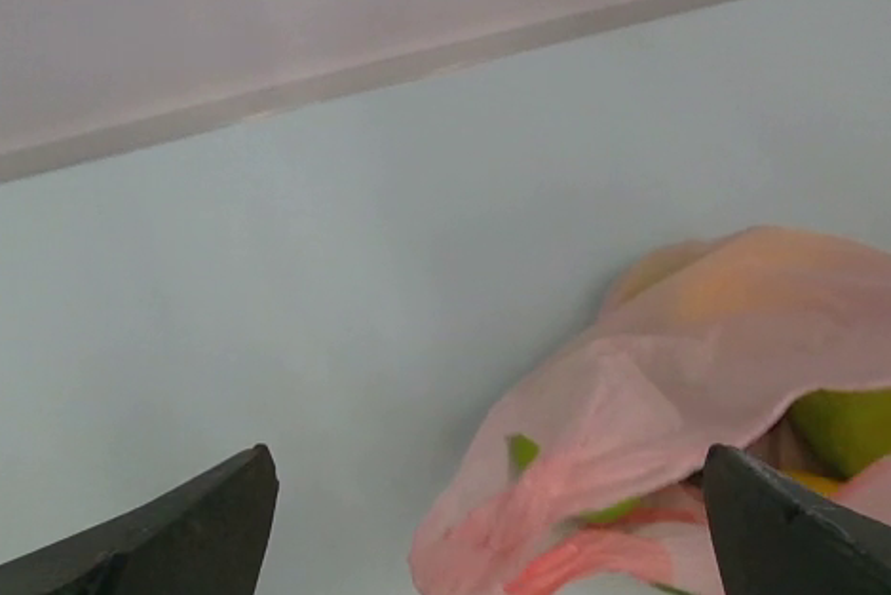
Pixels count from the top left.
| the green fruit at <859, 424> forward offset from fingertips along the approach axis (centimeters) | 15.4 |
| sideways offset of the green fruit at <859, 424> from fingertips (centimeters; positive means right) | +19.9 |
